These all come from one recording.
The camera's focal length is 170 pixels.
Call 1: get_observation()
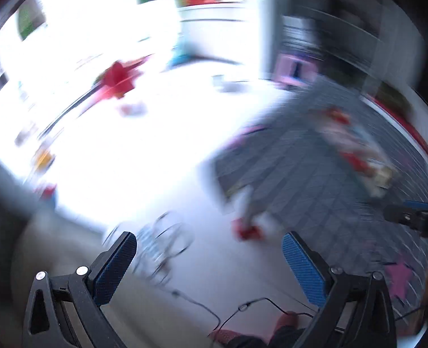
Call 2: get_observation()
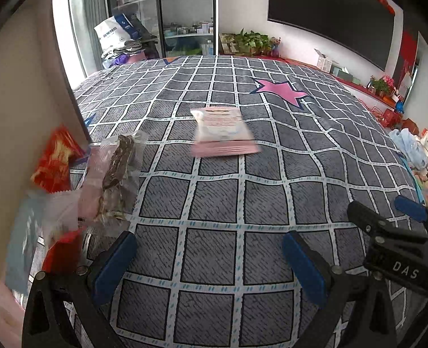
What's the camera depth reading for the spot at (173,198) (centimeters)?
About 12.9 centimetres

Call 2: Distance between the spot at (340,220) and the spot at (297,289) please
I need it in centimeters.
About 6.7 centimetres

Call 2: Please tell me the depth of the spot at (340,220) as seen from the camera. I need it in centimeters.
About 11.3 centimetres

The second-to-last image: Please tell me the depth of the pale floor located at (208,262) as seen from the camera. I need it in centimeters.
About 61.4 centimetres

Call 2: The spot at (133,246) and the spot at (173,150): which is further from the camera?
The spot at (173,150)

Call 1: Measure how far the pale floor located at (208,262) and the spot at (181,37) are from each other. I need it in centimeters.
About 328.7 centimetres

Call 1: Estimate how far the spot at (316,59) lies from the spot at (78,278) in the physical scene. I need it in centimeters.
About 187.6 centimetres

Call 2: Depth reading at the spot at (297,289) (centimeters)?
About 8.8 centimetres

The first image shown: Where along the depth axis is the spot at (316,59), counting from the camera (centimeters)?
About 115.4 centimetres

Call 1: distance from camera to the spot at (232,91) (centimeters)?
About 173.5 centimetres

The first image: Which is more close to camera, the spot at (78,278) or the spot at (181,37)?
The spot at (78,278)

